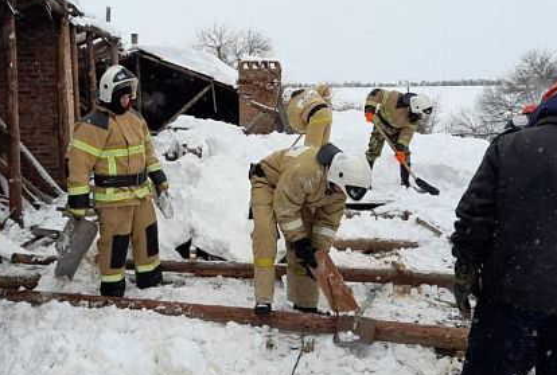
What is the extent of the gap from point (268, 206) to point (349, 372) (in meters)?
1.25

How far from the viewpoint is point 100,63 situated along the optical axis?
12701 millimetres

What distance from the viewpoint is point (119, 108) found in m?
4.16

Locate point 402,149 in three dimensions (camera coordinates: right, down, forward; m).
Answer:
(2.05, -0.63, 8.82)

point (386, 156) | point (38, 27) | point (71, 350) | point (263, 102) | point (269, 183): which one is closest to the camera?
point (71, 350)

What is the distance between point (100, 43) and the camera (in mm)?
11341

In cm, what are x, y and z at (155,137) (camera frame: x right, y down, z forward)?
(-276, -112, 1158)

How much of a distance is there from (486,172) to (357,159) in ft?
3.63

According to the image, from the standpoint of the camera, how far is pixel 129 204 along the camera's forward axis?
4.20 metres

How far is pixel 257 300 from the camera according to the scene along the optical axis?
12.3 feet

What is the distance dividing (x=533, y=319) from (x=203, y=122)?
10.3 meters

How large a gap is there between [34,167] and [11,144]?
1.60 m

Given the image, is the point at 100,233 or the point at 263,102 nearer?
the point at 100,233

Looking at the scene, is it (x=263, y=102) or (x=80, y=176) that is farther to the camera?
(x=263, y=102)

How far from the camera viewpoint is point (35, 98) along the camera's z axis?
780cm

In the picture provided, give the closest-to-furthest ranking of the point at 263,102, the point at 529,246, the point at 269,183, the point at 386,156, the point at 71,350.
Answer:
the point at 529,246 < the point at 71,350 < the point at 269,183 < the point at 386,156 < the point at 263,102

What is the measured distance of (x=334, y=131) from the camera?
13.0 meters

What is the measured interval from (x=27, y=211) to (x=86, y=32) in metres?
4.11

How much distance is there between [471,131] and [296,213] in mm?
34145

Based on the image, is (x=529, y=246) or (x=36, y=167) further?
(x=36, y=167)

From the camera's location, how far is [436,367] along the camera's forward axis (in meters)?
3.41

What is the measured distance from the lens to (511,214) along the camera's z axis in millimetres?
2421

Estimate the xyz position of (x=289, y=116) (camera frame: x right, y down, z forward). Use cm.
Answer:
(13, -81, 596)
